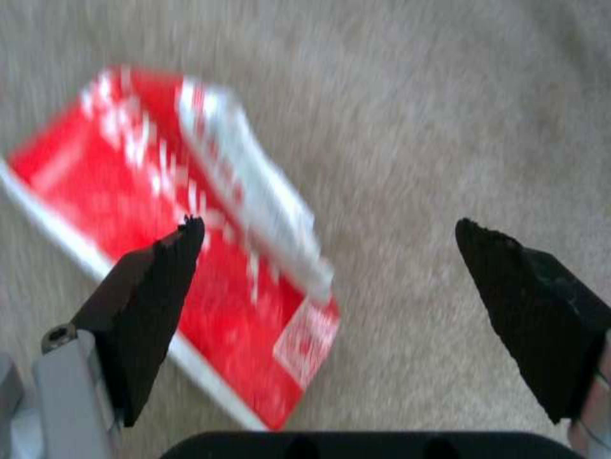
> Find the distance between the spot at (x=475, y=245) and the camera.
0.110 meters.
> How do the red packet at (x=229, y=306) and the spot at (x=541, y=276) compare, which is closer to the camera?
The spot at (x=541, y=276).
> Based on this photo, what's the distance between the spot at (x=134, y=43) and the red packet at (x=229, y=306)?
0.108 meters.
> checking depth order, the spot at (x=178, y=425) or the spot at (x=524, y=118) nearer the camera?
The spot at (x=178, y=425).
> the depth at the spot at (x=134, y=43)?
0.151 meters.
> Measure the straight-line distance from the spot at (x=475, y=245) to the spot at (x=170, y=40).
0.160 meters.
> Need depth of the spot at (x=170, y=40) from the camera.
0.159 meters.
